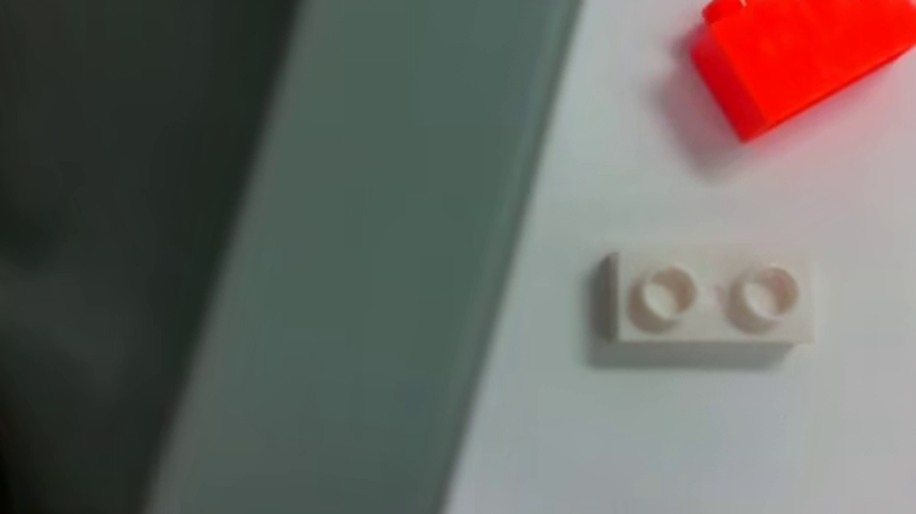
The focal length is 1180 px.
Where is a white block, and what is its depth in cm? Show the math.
Pixel: (674, 295)
Endpoints: (610, 295), (812, 295)
Span in the image = 812 - 610 = 202 px
Actual span: about 3.2 cm
Depth = focal length * actual span / span in the image = 1180 * 3.2 / 202 = 18.7 cm
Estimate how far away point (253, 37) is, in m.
0.206
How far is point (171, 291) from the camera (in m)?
0.200
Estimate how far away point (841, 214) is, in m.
0.204
